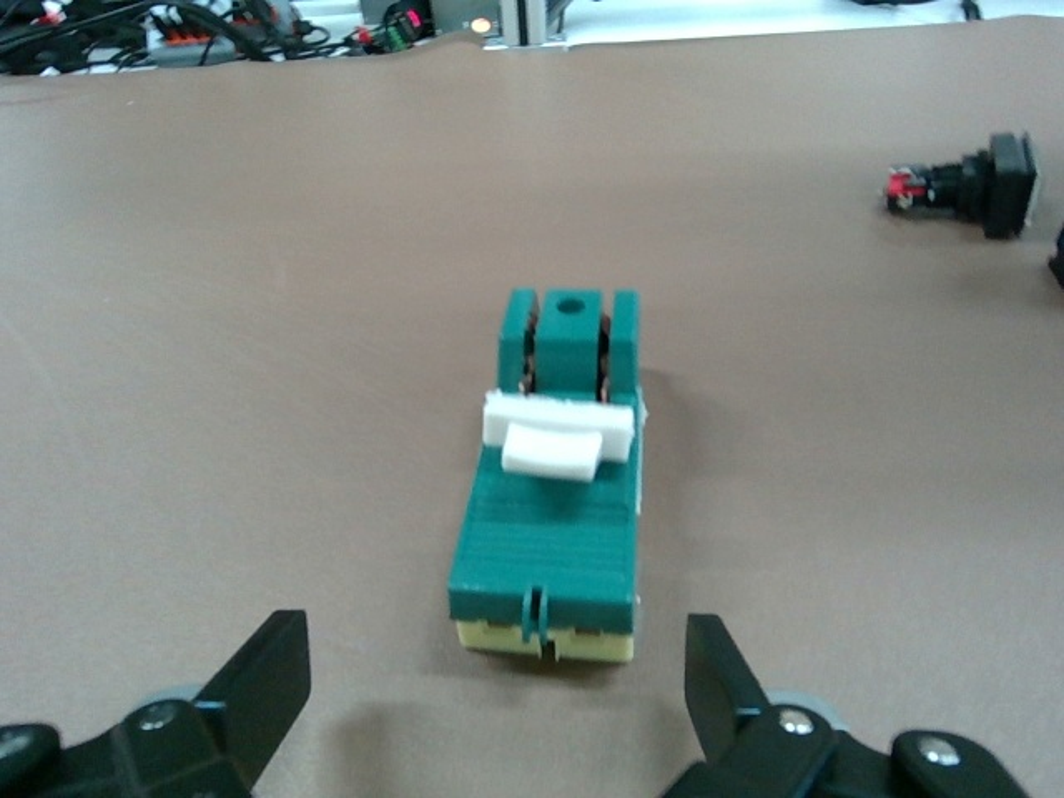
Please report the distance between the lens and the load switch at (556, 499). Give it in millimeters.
Depth: 165 mm.

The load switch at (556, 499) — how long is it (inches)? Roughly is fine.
I'd put the load switch at (556, 499) at 4 in.

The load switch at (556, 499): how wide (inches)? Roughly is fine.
It measures about 2 in.

